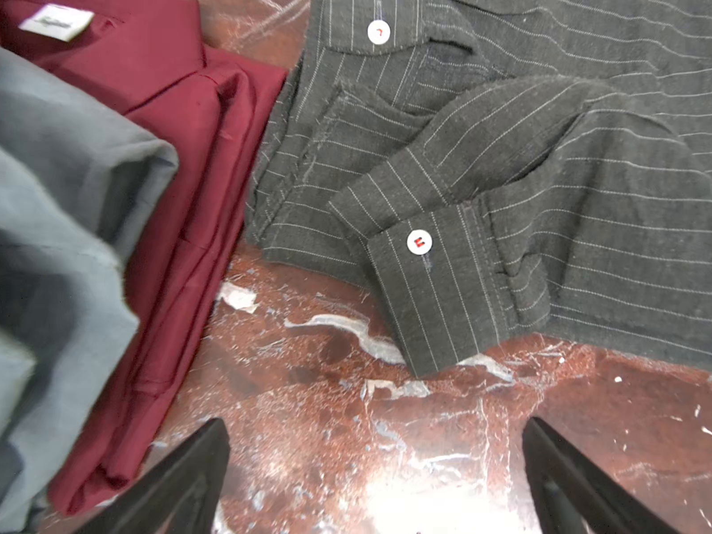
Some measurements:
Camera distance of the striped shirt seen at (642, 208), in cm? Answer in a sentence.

The z-distance from the camera to the striped shirt seen at (642, 208) is 13.3 centimeters.

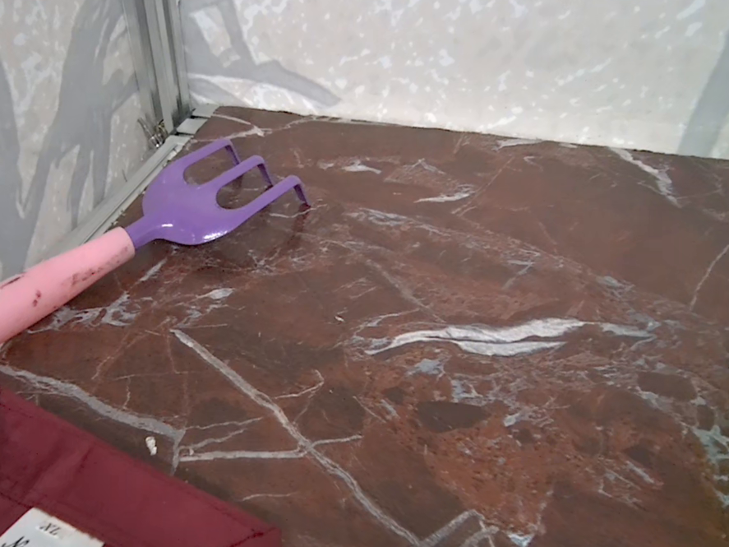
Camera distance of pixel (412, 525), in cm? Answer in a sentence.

The z-distance from the camera to pixel (412, 525) is 19.6 centimeters.

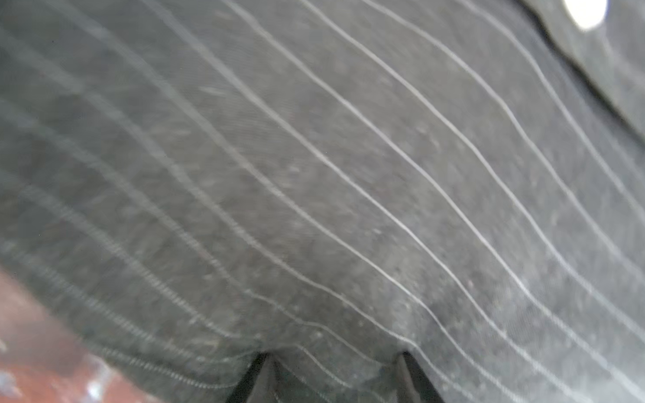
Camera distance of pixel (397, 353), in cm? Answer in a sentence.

The z-distance from the camera to pixel (397, 353) is 9.6 centimeters.

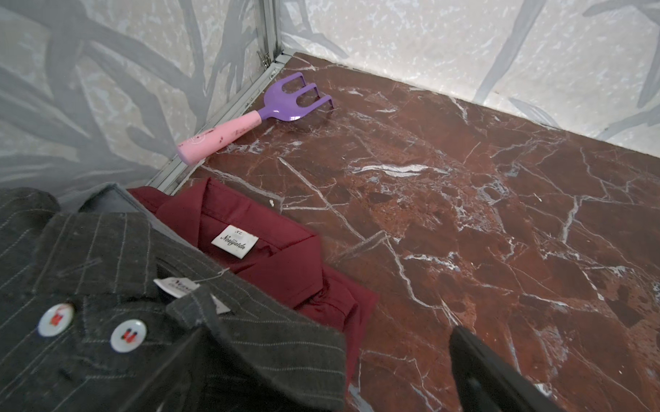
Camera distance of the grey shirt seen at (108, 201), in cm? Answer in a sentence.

The z-distance from the camera to the grey shirt seen at (108, 201) is 18.4 centimeters.

